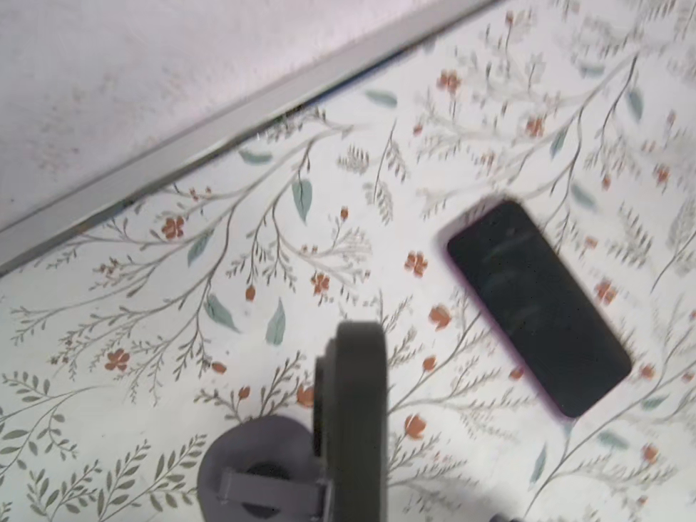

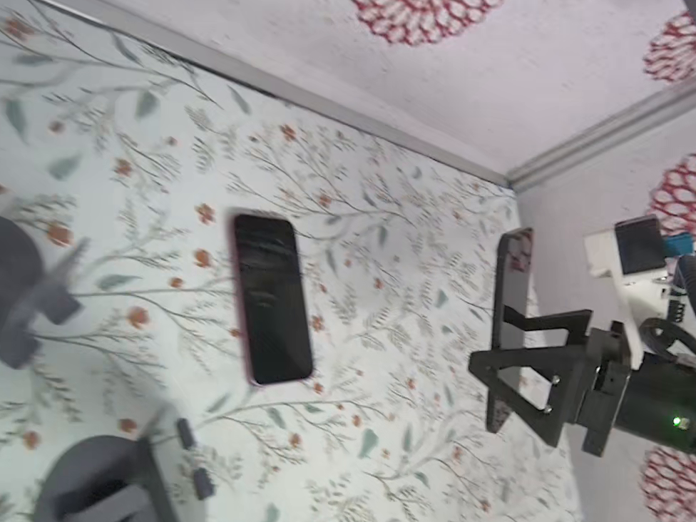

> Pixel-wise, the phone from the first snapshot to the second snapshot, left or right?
left
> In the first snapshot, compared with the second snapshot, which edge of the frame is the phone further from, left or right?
left
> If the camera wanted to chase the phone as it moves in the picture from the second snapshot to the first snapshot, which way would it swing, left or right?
right
